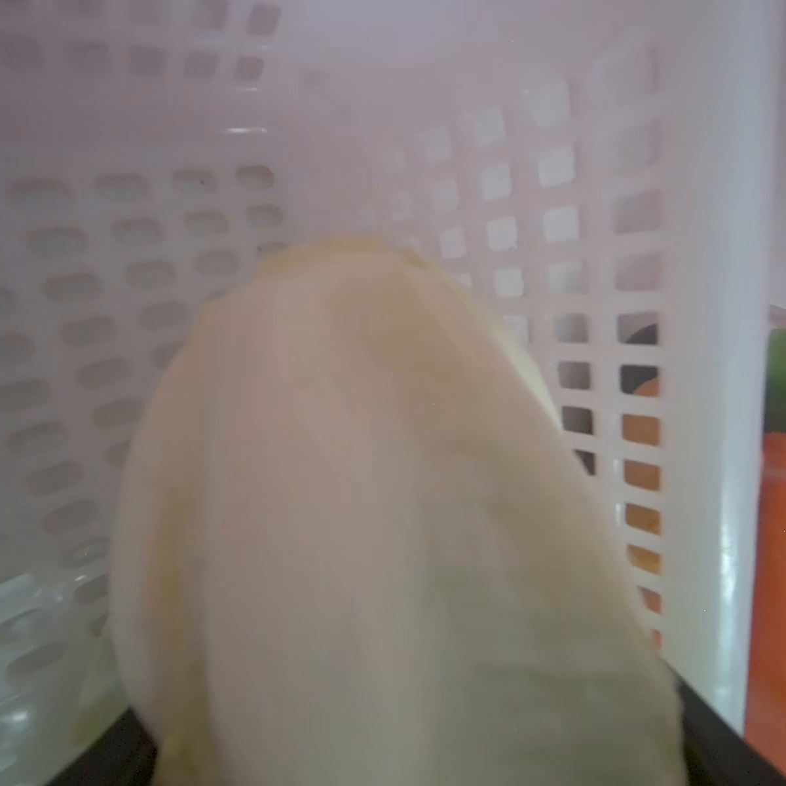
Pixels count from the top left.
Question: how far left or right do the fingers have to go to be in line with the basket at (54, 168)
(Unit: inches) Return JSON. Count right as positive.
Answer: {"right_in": -3.0}

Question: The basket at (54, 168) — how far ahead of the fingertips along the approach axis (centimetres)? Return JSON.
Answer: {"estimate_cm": 4.4}

